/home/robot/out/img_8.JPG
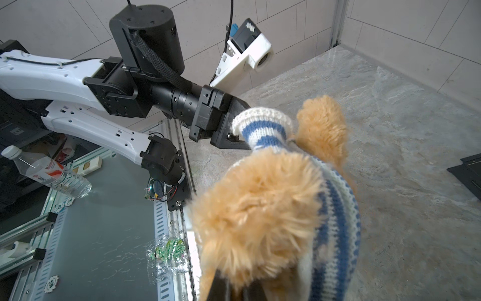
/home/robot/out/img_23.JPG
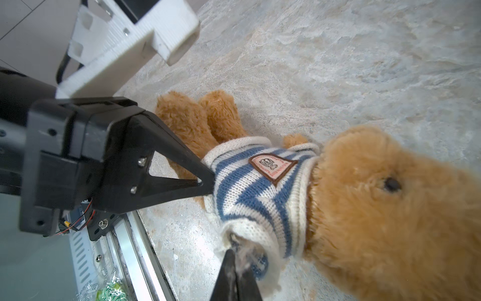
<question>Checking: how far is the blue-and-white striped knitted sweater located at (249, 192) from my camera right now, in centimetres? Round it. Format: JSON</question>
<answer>{"estimate_cm": 13}</answer>
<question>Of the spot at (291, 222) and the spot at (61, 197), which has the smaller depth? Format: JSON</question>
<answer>{"estimate": "spot at (61, 197)"}</answer>
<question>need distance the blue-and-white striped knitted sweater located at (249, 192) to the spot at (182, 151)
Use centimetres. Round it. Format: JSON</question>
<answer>{"estimate_cm": 6}</answer>
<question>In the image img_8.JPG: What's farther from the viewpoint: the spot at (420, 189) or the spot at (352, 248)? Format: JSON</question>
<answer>{"estimate": "spot at (420, 189)"}</answer>
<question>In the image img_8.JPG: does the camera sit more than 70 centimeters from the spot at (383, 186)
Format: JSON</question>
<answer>{"estimate": false}</answer>
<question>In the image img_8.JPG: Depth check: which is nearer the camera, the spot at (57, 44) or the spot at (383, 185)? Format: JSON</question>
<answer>{"estimate": "spot at (383, 185)"}</answer>
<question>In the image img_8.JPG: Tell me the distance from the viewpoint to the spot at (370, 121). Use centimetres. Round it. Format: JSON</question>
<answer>{"estimate_cm": 47}</answer>
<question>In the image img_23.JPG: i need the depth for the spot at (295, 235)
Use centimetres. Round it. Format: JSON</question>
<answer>{"estimate_cm": 12}</answer>
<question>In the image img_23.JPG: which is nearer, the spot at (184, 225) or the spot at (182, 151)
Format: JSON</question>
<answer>{"estimate": "spot at (182, 151)"}</answer>
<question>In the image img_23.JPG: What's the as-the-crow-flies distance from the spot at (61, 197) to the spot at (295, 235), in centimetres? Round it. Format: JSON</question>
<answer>{"estimate_cm": 14}</answer>
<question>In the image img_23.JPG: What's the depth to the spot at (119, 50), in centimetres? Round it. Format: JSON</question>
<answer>{"estimate_cm": 9}</answer>
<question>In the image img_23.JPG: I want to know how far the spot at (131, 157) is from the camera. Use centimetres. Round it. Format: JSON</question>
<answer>{"estimate_cm": 11}</answer>
